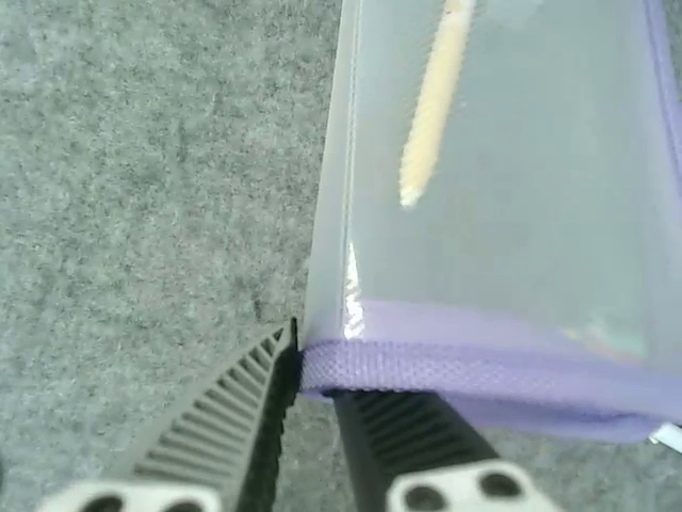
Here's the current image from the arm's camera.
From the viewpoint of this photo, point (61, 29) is 0.170 m away.
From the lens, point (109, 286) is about 0.200 m away.
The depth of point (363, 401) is 0.101 m.
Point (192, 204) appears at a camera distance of 0.191 m.
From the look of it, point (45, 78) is 0.174 m from the camera.
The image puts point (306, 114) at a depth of 0.183 m.
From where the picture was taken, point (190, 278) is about 0.202 m away.
